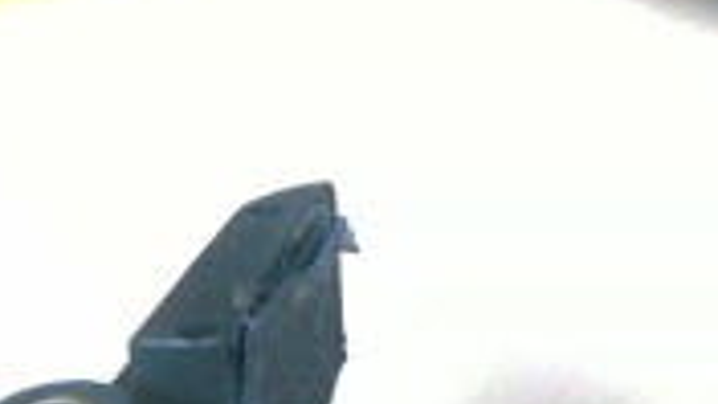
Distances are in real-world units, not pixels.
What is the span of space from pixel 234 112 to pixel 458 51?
0.04 meters

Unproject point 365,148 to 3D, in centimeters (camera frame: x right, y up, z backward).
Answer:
(0.2, 1.0, -16.6)

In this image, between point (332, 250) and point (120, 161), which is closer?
point (332, 250)

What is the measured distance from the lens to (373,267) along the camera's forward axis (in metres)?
0.15

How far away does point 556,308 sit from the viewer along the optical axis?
146mm

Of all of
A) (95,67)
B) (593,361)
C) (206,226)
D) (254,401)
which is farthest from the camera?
(95,67)

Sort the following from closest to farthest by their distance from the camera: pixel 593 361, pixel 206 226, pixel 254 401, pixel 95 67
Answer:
1. pixel 254 401
2. pixel 593 361
3. pixel 206 226
4. pixel 95 67

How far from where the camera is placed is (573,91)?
0.17 metres

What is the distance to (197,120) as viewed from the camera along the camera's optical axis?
0.572 ft

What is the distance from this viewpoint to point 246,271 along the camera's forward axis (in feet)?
0.27

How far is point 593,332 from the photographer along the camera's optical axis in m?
0.14

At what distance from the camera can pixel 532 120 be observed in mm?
166

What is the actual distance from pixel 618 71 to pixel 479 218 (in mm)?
43

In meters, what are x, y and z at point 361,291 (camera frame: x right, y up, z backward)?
(0.001, -0.015, -0.151)

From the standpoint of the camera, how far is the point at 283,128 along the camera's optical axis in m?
0.17

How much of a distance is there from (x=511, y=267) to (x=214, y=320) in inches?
3.30

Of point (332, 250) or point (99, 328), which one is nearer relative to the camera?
point (332, 250)

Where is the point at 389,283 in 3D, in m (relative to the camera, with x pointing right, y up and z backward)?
(0.006, -0.014, -0.152)

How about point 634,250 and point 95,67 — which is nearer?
point 634,250

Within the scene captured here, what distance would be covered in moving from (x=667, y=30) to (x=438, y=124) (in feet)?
0.17

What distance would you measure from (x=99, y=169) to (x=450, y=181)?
2.53 inches

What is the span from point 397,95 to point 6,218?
73 millimetres

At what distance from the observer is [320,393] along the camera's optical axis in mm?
93
